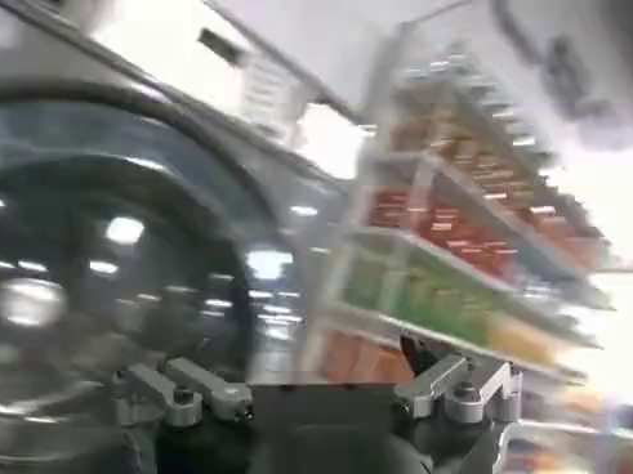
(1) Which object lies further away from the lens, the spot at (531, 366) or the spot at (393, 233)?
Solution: The spot at (531, 366)
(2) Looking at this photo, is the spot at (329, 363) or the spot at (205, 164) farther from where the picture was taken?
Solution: The spot at (329, 363)
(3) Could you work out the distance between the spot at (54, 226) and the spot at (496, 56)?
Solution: Around 2.68 meters
